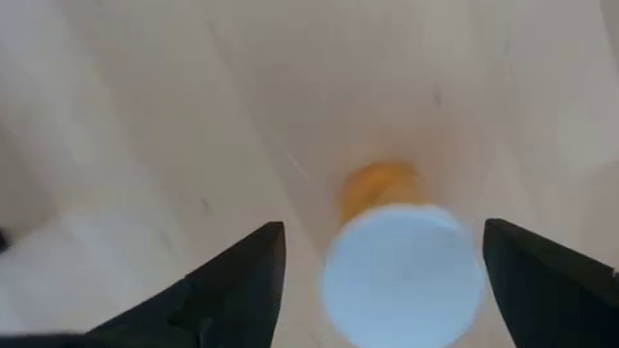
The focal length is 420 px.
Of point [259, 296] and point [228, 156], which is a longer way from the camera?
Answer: point [228, 156]
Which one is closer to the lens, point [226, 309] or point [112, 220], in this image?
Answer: point [226, 309]
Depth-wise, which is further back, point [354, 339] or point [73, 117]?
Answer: point [73, 117]
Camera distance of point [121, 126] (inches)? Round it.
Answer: 7
